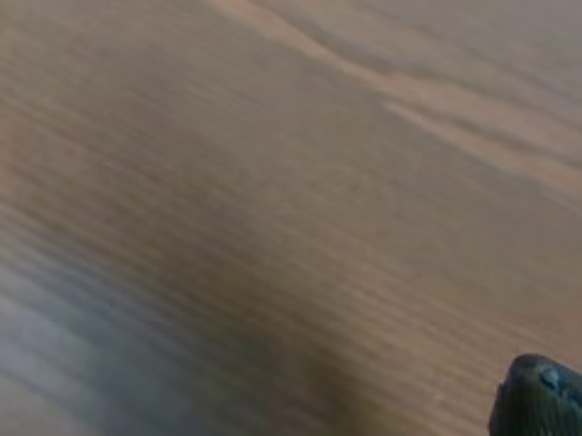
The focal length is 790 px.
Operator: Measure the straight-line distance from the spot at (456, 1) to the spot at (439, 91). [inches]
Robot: 2.6
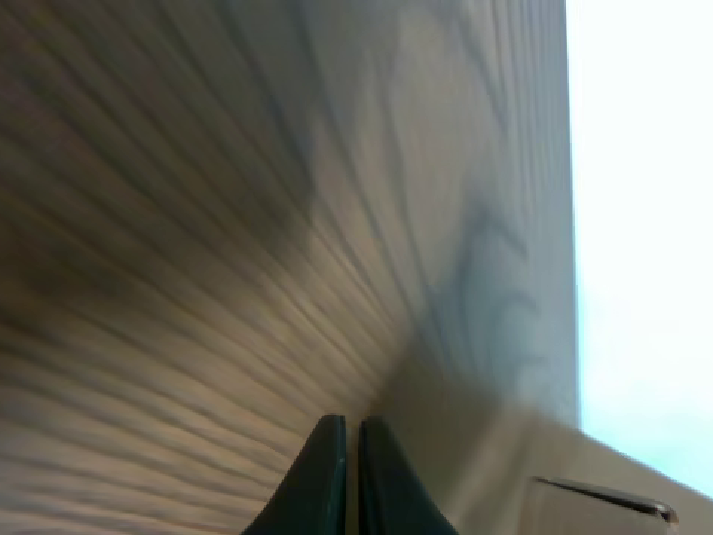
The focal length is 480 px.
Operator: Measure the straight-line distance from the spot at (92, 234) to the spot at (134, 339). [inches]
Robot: 1.0
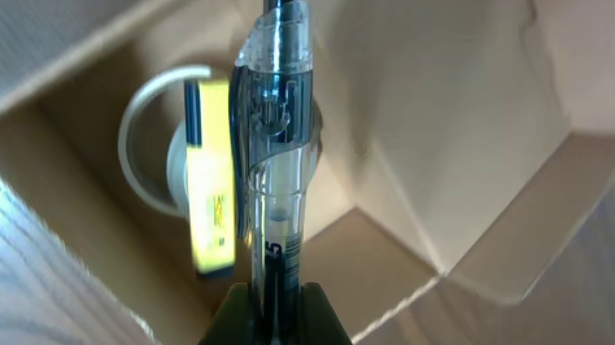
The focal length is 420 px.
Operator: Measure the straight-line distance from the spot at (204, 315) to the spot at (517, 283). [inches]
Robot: 7.2
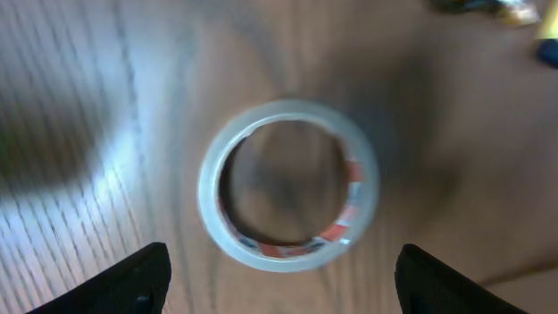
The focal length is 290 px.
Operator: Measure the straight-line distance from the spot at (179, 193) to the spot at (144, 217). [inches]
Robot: 0.9
